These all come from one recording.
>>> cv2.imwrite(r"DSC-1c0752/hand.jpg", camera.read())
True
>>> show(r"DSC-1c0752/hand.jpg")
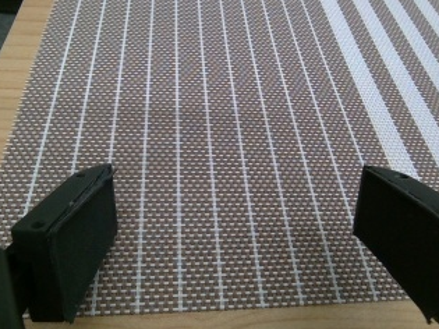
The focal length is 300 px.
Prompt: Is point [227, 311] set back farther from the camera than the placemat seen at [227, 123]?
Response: No

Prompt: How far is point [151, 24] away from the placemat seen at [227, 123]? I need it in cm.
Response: Roughly 7.2cm.

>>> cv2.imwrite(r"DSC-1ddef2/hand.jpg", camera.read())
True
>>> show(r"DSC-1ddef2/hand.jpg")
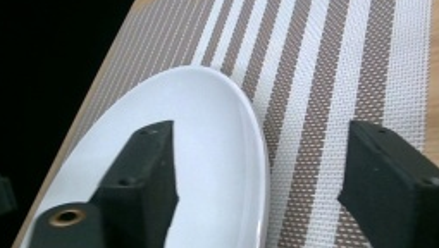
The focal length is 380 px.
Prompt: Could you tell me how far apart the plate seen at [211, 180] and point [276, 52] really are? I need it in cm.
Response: Roughly 7.5cm.

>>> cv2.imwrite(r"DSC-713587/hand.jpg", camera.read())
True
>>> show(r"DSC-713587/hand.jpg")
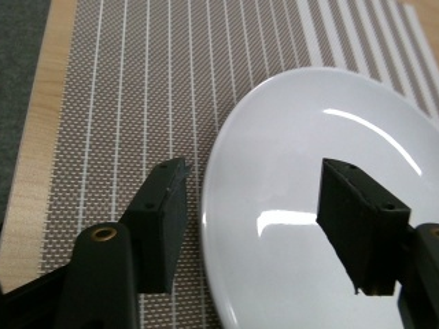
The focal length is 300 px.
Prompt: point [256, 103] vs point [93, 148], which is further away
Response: That's point [256, 103].

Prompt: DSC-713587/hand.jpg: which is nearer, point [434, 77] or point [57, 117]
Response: The closer one is point [57, 117].

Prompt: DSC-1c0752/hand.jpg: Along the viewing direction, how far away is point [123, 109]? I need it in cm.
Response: Looks like 12.5cm.

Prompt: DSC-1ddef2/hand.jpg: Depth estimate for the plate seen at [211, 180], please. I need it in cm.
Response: I'd say 18.2cm.

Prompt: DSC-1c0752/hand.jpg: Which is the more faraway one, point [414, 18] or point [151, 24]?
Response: Point [414, 18] is further.

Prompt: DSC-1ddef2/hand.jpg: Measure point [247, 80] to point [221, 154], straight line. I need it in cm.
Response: 4.4cm or so.

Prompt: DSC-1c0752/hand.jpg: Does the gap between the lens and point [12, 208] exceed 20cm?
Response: No

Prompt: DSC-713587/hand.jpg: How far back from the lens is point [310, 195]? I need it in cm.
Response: 16.8cm or so.

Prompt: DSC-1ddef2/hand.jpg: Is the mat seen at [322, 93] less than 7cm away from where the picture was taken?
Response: No

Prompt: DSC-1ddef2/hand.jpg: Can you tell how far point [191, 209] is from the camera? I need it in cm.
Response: 18.1cm from the camera.

